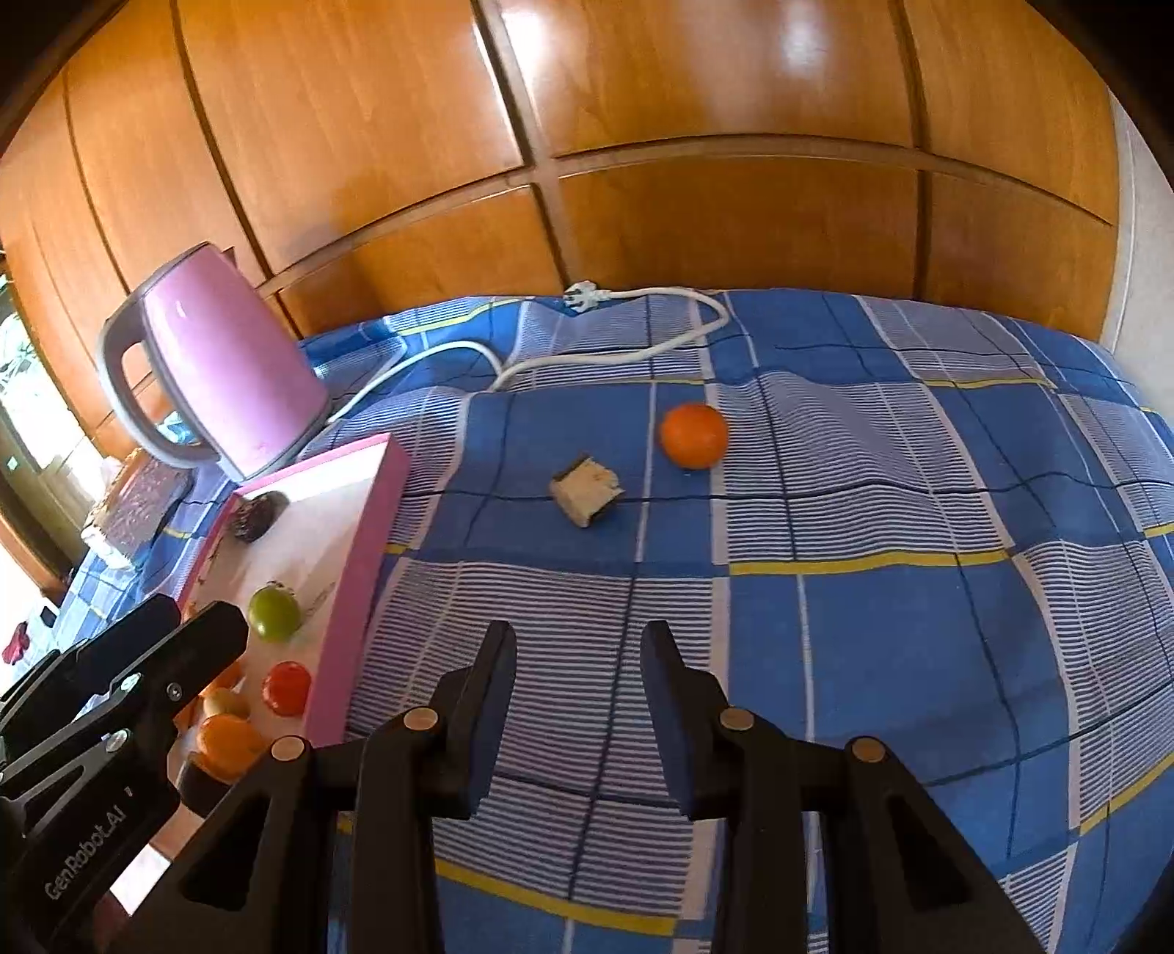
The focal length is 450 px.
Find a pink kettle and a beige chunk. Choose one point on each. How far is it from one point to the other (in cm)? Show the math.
Pink kettle: pixel (209, 366), depth ≈ 28.8 cm
Beige chunk: pixel (585, 489), depth ≈ 23.0 cm
Gap in the image plane ≈ 35.4 cm
Depth gap = 28.8 - 23.0 = 5.8 cm
Distance = sqrt(gap in the image plane^2 + depth gap^2) = sqrt(35.4^2 + 5.8^2) = 35.9 cm
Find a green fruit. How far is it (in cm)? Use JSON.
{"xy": [273, 613], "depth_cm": 21.0}
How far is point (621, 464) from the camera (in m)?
0.266
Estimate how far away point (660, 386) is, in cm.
30.0
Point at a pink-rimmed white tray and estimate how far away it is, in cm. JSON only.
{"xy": [366, 514], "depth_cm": 24.1}
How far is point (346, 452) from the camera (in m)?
0.296
